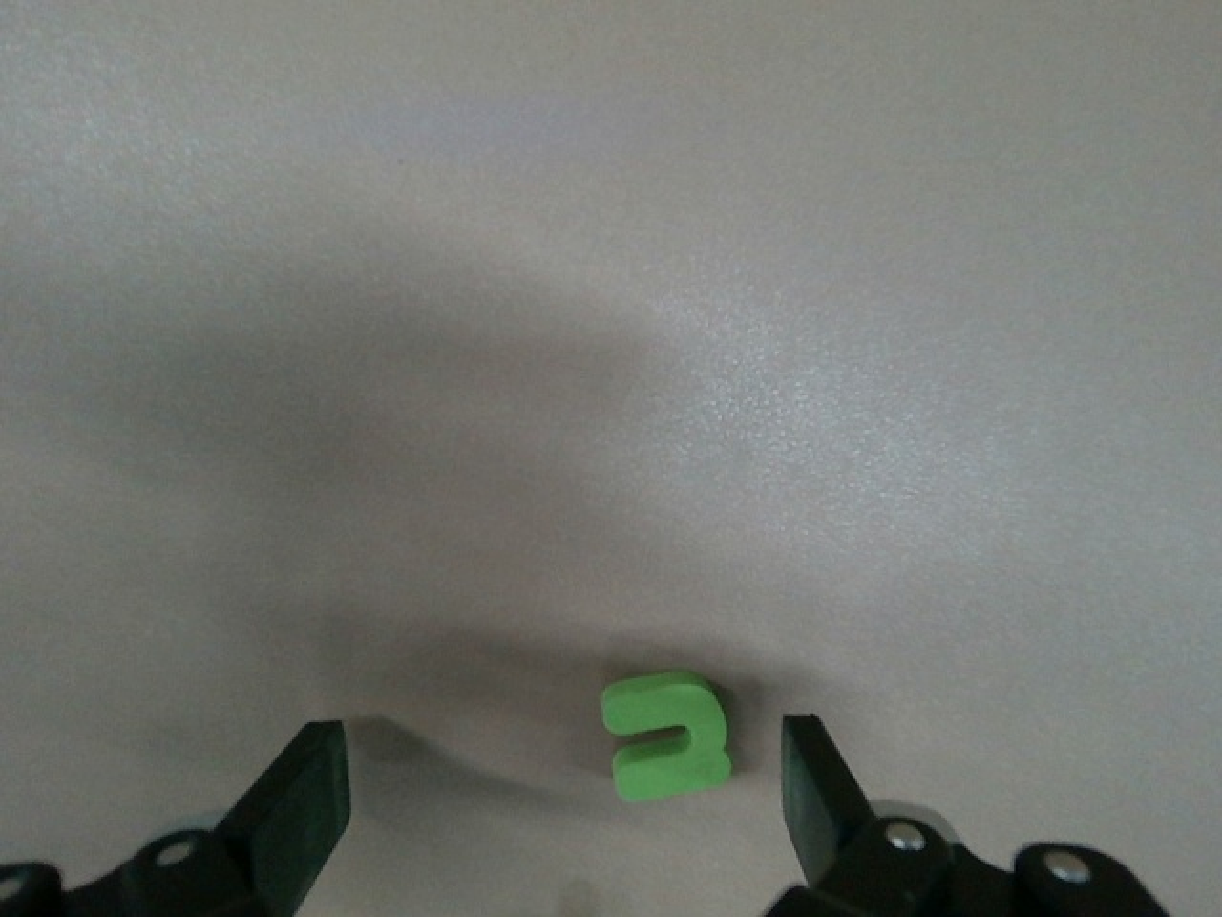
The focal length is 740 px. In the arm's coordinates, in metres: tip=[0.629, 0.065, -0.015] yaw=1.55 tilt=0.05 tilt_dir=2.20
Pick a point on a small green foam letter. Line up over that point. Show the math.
Small green foam letter: at (659, 768)
Going straight down, the gripper lands at: (566, 730)
Gap right in the image ≈ 0.019 m
Gap up in the image ≈ -0.001 m
Image right, in the arm's axes = (cos(yaw), sin(yaw)) = (cos(1.55), sin(1.55)) = (0.021, 1.000)
Image up, in the arm's axes = (-sin(yaw), cos(yaw)) = (-1.000, 0.021)
Move = gap right * image right + gap up * image up = 0.019 * (0.021, 1.000) + (-0.001) * (-1.000, 0.021) = (0.001, 0.019) m
New position = tip + move = (0.629, 0.065) + (0.001, 0.019) = (0.630, 0.084) m
Length of the move = sqrt(0.001^2 + 0.019^2) = 0.019 m
Already lined up (within 0.02 m)? 0.019 < 0.02, so yes
